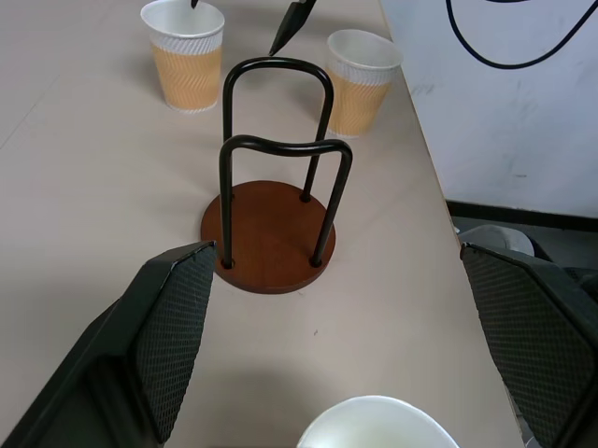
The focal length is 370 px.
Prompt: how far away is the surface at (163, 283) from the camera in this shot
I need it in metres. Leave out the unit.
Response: 0.070

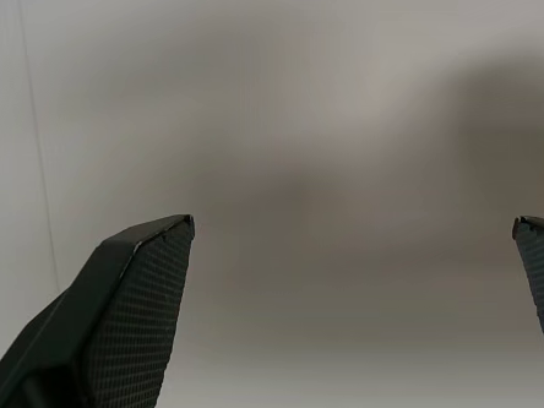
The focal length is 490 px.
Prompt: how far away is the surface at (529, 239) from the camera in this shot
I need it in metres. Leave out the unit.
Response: 0.095

